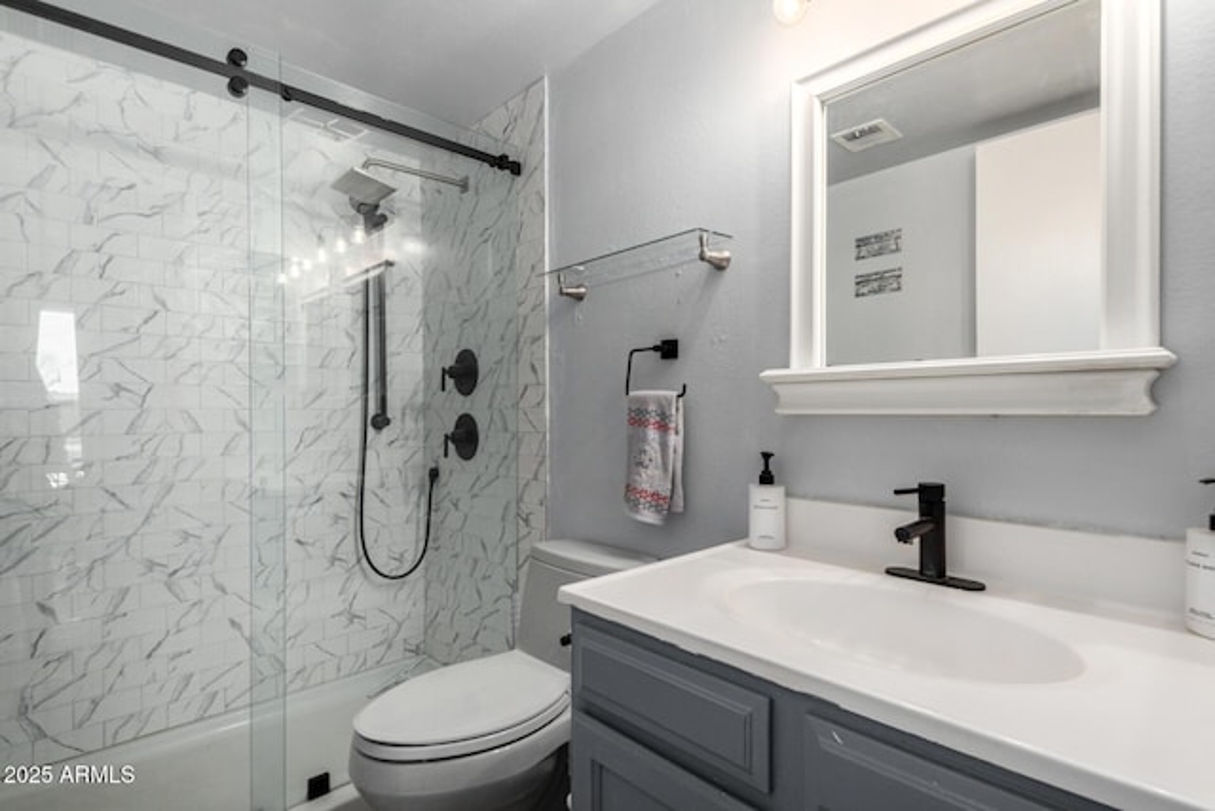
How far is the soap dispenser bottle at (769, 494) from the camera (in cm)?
126.5
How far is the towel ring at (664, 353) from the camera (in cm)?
156.1
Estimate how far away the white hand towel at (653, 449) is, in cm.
150.4
